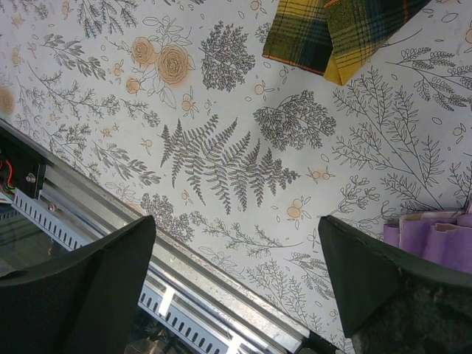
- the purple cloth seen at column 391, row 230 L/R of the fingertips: right
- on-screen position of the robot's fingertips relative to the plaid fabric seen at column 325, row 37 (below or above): below
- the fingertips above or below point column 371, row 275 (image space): above
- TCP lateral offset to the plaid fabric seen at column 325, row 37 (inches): 3 to the right
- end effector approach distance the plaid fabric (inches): 6
